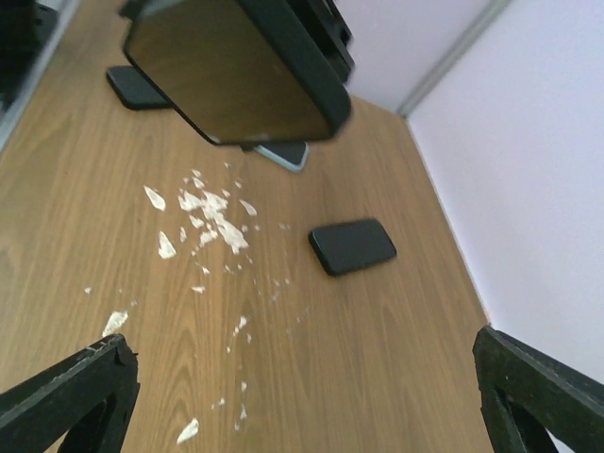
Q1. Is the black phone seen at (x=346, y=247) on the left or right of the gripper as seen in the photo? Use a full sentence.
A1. In this image, the black phone seen at (x=346, y=247) sits on the gripper's right.

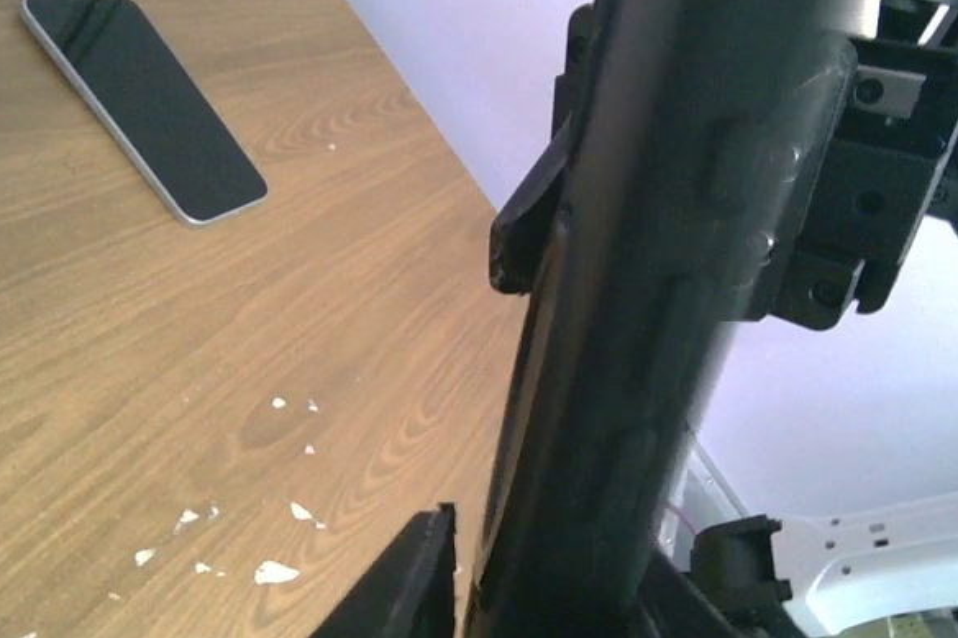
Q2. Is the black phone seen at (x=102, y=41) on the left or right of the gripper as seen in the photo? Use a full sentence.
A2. In this image, the black phone seen at (x=102, y=41) sits on the gripper's left.

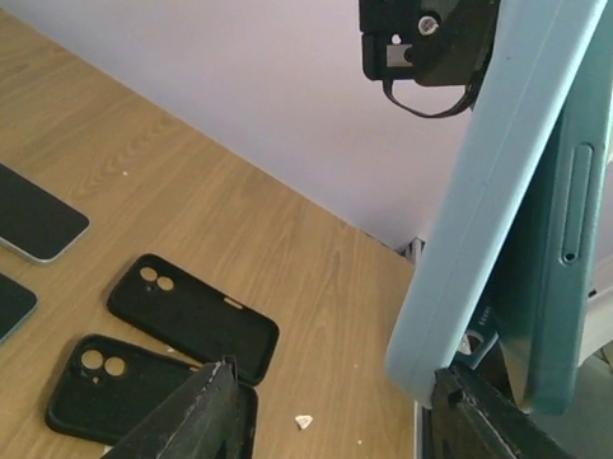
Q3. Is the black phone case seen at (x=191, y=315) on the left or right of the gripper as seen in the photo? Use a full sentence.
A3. In this image, the black phone case seen at (x=191, y=315) sits on the gripper's left.

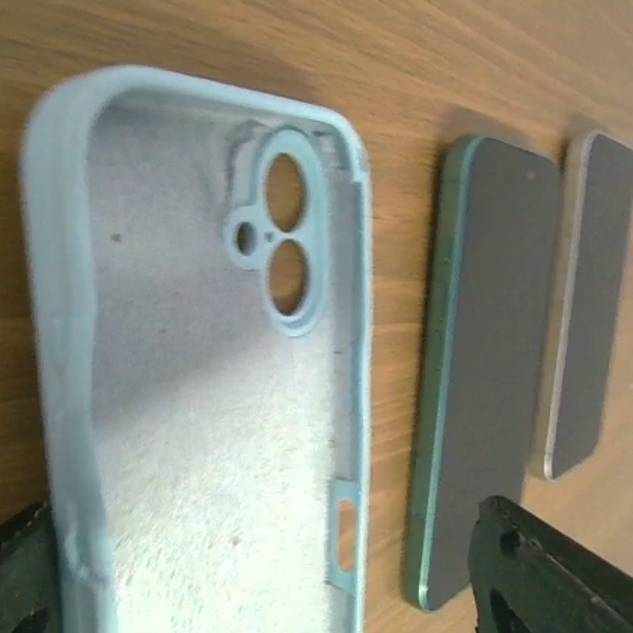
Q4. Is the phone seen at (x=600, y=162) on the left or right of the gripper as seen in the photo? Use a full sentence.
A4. In this image, the phone seen at (x=600, y=162) sits on the gripper's right.

